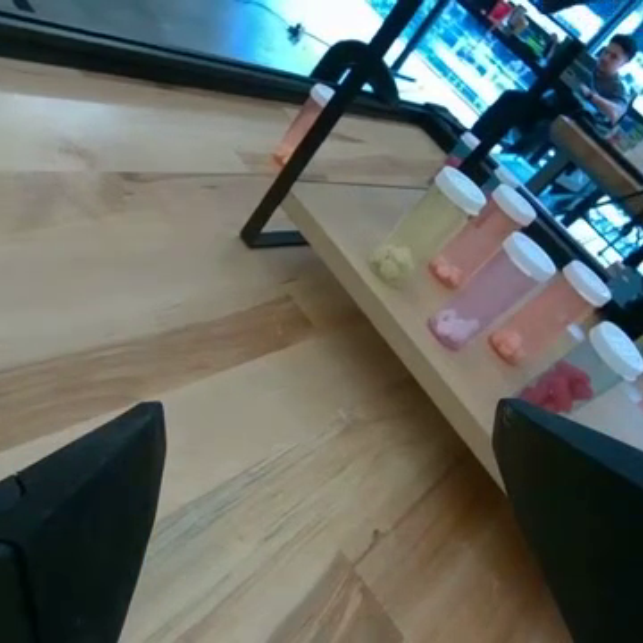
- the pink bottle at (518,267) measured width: 2.1 cm.
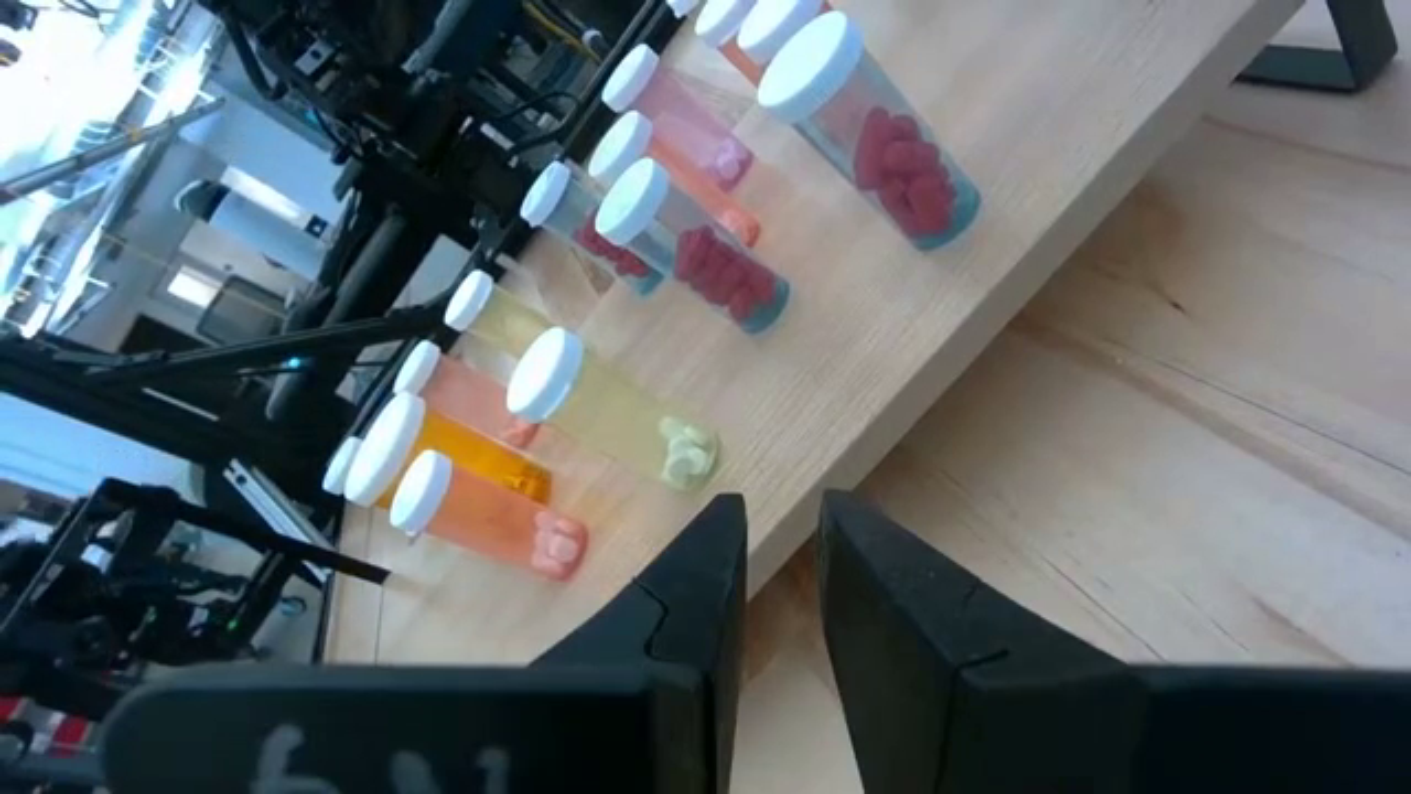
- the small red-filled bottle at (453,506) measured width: 2.4 cm.
